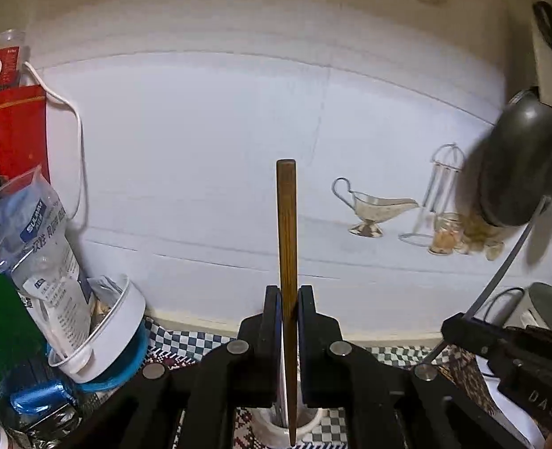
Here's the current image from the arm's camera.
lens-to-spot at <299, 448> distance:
30.4 cm
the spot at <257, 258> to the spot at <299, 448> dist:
30.4 cm
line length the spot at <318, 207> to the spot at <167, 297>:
30.2 cm
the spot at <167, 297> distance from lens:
44.5 cm
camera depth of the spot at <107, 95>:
29.3 cm
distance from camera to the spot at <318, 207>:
36.7 cm
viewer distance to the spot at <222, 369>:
6.9 cm
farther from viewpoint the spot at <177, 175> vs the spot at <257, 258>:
the spot at <257, 258>
